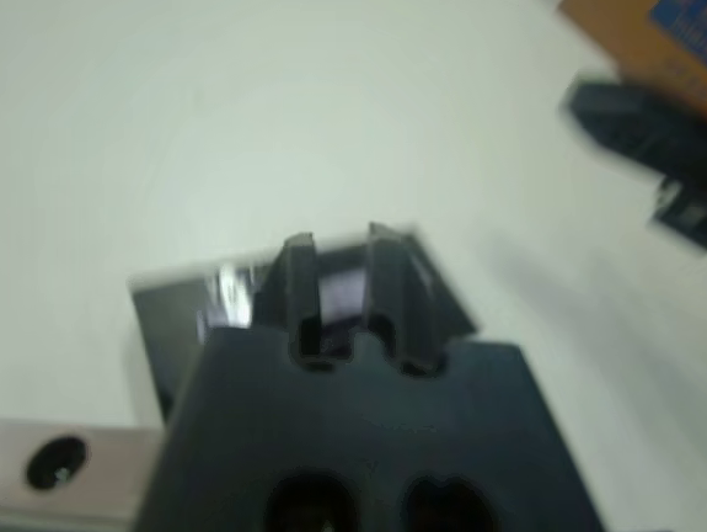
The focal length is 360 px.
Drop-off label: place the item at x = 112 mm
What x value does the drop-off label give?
112 mm
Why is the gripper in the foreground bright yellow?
It isn't yellow; the gripper is dark, close to black.
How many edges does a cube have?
Twelve edges
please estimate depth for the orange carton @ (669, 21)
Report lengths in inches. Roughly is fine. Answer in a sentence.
The depth is 41 inches.
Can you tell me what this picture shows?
A blurry view of a dark gripper with two fingers over a flat, shiny dark object on a pale surface, with part of an orange item and another dark object at the right.
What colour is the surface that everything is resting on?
It is a pale, off-white colour.
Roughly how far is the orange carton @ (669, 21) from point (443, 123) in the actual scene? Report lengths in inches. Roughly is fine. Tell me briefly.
approx 49 inches
